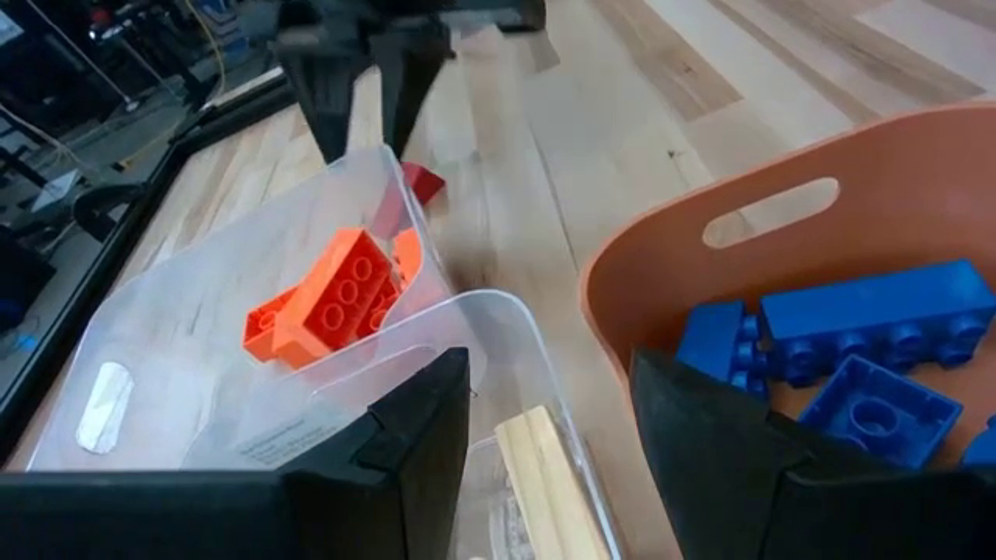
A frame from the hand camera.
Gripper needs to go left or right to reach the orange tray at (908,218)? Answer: right
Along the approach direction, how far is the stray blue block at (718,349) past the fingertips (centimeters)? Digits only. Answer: 6.1
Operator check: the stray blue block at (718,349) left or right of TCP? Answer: right
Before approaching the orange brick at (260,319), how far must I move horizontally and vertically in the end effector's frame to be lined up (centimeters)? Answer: left by 16.2, then down by 7.2
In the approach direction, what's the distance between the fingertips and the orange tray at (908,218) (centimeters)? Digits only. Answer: 7.5
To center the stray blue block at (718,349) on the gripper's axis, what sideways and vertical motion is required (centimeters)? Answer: right by 6.5, then down by 2.6
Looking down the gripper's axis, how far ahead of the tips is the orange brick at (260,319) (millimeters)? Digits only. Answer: 190
